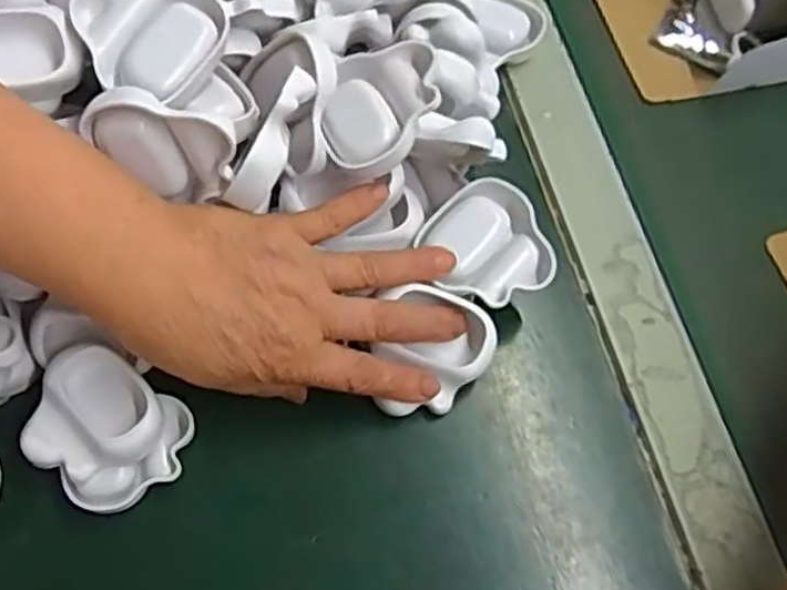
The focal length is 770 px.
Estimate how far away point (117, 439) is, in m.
0.35
